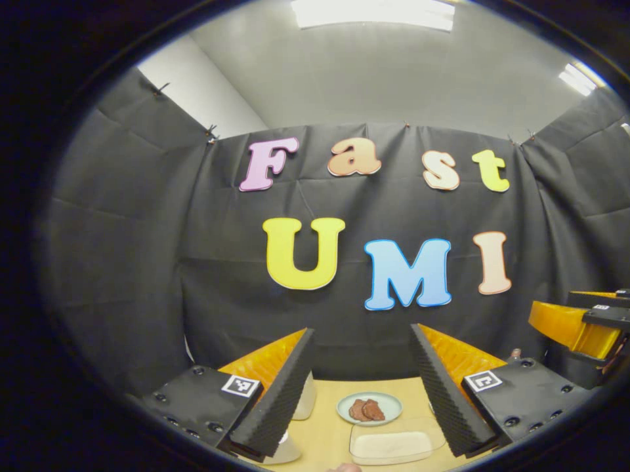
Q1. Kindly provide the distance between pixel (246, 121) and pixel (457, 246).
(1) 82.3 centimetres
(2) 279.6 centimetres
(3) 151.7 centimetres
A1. (2)

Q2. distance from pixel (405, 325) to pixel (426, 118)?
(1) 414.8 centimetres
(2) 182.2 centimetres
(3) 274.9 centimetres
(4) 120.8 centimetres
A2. (3)

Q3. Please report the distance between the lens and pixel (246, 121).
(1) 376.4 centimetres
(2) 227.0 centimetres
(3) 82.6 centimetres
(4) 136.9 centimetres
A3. (2)

